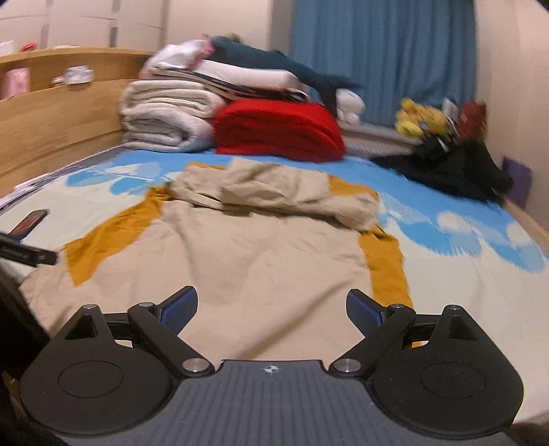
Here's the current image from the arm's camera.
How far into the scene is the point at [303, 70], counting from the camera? About 45 inches from the camera.
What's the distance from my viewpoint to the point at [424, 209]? Roughly 29 inches from the viewpoint.
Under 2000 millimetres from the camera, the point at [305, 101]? yep
